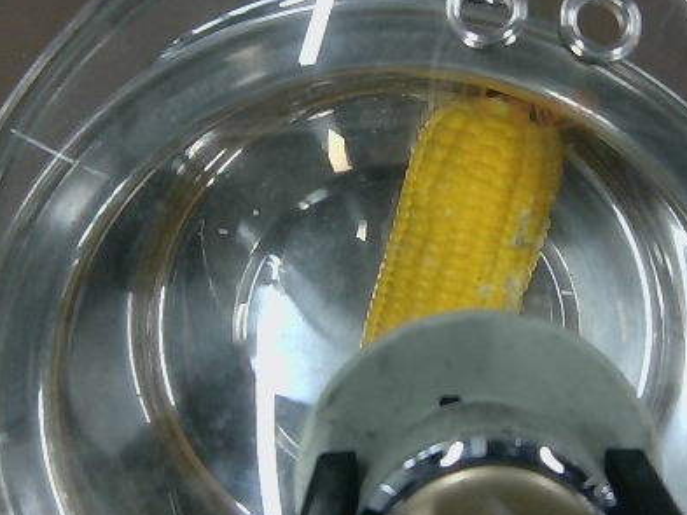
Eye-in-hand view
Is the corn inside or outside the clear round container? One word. Inside
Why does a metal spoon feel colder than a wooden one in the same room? Metal conducts heat away from your hand faster than wood does.
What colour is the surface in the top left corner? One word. Brown
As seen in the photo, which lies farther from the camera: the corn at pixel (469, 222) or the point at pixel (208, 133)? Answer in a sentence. It would be the corn.
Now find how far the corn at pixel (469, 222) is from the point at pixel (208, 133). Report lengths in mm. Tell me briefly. approx 87 millimeters
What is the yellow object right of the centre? It is a cob of corn.
